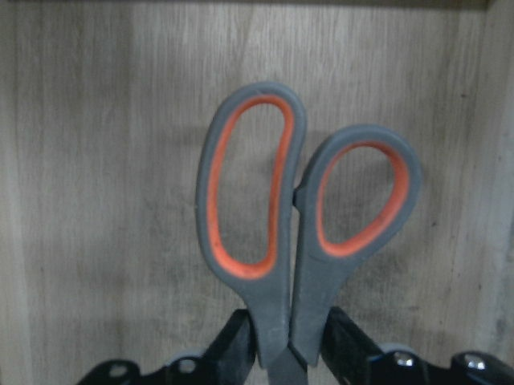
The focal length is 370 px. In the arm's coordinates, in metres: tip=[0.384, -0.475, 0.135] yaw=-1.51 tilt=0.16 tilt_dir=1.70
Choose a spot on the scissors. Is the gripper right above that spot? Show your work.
Scissors: pixel (287, 329)
Going straight down, the gripper lands at: (286, 327)
Error right in the image ≈ 0.004 m
Error up in the image ≈ 0.015 m
Image right, in the arm's axes = (cos(yaw), sin(yaw)) = (cos(-1.51), sin(-1.51)) = (0.061, -0.998)
Image up, in the arm's axes = (-sin(yaw), cos(yaw)) = (0.998, 0.061)
Move = error right × image right + error up × image up = 0.004 × (0.061, -0.998) + 0.015 × (0.998, 0.061) = (0.015, -0.003) m
Target = tip + move = (0.384, -0.475) + (0.015, -0.003) = (0.399, -0.478) m
Length of the move = √(0.015² + (-0.003)²) = 0.015 m
Lined up (within 0.02 m)? 0.015 < 0.02, so yes
